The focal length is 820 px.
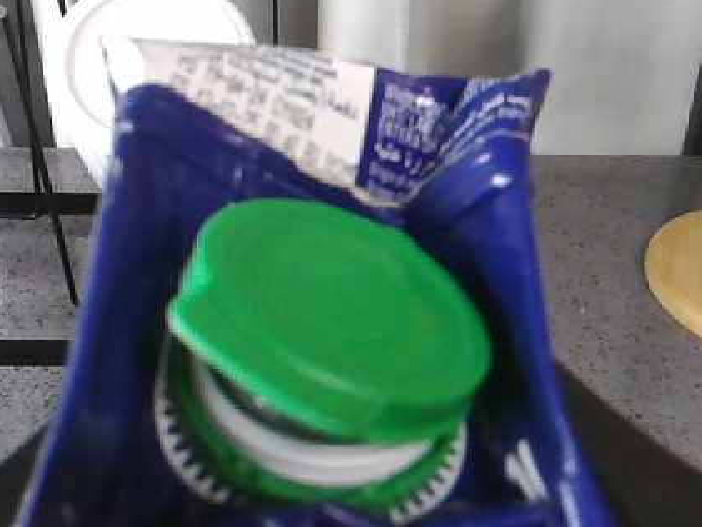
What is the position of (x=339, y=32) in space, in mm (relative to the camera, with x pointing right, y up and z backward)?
(-7, 144, -501)

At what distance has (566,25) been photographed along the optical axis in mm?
504

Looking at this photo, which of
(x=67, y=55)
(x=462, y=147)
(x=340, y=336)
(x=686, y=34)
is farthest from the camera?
(x=686, y=34)

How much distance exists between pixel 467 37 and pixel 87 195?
10.31 inches

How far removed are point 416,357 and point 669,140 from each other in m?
0.512

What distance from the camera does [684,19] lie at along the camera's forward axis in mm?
485

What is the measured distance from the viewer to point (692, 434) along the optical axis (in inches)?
13.76

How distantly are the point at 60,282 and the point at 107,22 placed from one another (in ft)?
0.572

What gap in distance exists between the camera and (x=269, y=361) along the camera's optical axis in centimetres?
6.9

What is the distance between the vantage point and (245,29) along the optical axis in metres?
0.291

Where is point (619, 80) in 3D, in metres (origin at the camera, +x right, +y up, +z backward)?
(0.170, 0.116, -0.516)

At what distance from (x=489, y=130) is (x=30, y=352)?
0.327 meters

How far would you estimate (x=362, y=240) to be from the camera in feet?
0.279

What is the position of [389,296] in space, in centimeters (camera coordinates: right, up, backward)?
(0.4, -0.3, -8.0)

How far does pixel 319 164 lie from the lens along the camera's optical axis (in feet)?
0.338

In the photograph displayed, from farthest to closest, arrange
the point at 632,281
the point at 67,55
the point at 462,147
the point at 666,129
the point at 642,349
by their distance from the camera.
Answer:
the point at 666,129
the point at 632,281
the point at 642,349
the point at 67,55
the point at 462,147

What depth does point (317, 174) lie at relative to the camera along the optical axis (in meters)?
0.102

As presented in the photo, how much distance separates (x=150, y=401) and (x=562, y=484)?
0.124 ft

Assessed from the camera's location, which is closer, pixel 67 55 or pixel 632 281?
pixel 67 55

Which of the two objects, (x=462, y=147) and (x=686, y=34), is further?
(x=686, y=34)

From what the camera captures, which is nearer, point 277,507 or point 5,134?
point 277,507

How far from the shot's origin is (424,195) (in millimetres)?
103
